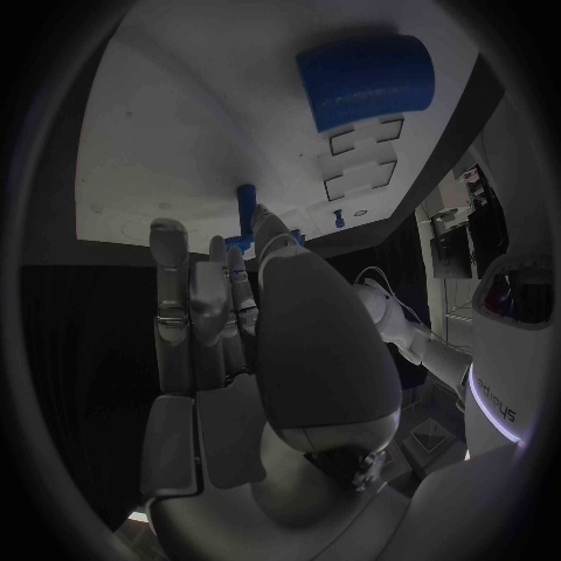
Give the pixel coordinates of a peg.
<247, 209>
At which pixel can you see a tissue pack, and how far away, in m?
I don't see any tissue pack in this image.
the point at <160, 175> or the point at <376, 214> nearer to camera
The point at <160, 175>
